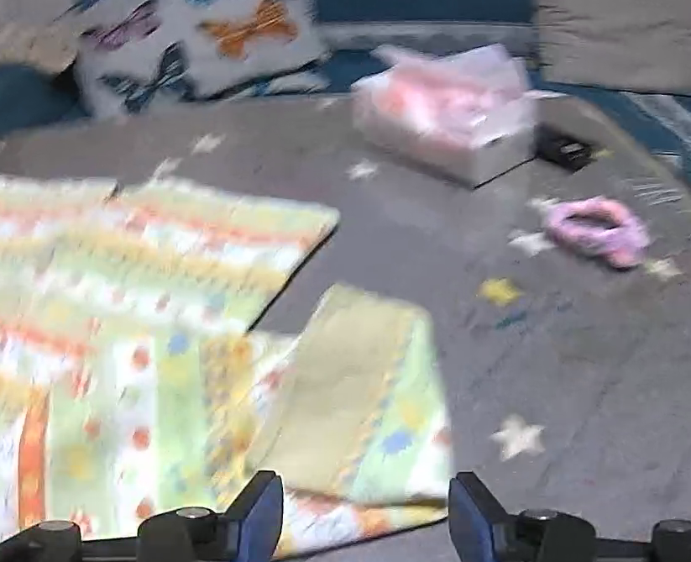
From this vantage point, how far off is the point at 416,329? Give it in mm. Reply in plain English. The point at 416,329 sits 290 mm from the camera.
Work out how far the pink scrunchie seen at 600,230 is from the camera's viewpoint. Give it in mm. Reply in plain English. The camera depth at the pink scrunchie seen at 600,230 is 366 mm.
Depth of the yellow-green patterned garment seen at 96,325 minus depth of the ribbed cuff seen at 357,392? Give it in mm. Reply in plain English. The depth of the yellow-green patterned garment seen at 96,325 exceeds that of the ribbed cuff seen at 357,392 by 62 mm.
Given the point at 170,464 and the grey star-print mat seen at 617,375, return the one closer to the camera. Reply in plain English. Between the point at 170,464 and the grey star-print mat seen at 617,375, the one more in the foreground is the point at 170,464.
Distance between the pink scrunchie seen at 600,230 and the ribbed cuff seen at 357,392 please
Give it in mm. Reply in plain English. The distance from the pink scrunchie seen at 600,230 to the ribbed cuff seen at 357,392 is 204 mm.
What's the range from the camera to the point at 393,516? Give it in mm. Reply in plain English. The depth of the point at 393,516 is 219 mm.
